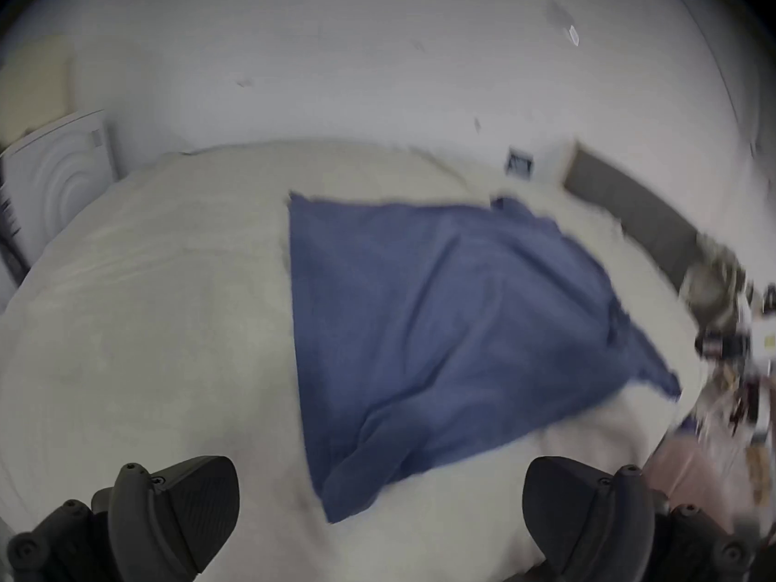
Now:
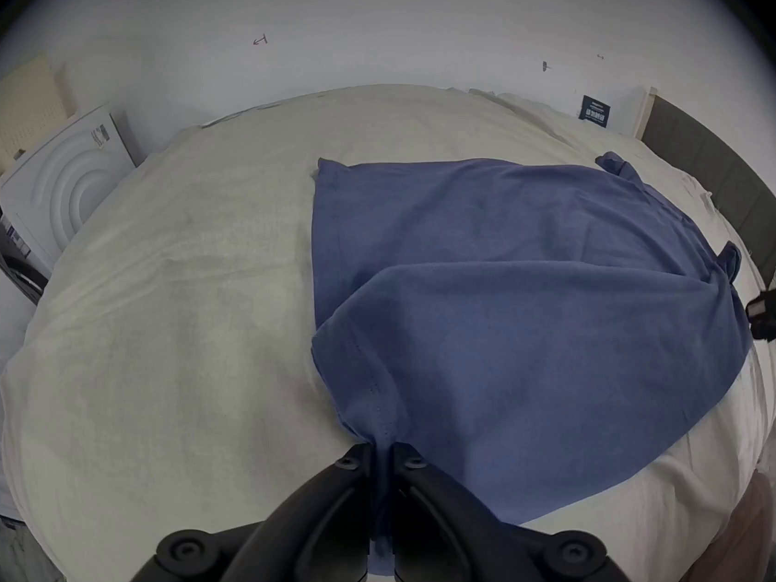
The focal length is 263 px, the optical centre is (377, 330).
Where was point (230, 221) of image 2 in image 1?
[232, 227]
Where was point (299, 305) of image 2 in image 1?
[283, 273]
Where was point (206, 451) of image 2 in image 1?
[220, 343]
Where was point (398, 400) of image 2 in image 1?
[338, 313]
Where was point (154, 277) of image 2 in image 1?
[172, 254]
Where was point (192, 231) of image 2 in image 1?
[201, 230]
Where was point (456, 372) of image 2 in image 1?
[368, 302]
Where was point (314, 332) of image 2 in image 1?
[292, 285]
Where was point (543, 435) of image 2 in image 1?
[421, 338]
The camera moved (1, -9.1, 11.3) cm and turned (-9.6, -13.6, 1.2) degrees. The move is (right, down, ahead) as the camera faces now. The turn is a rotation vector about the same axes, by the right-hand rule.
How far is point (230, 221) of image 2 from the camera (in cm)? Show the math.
Same point in image 1: (232, 227)
Lens distortion: too large to triangulate
Depth ~ 21.2 cm
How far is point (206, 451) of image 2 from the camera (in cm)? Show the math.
Same point in image 1: (220, 343)
Lens distortion: too large to triangulate
Depth ~ 11.7 cm
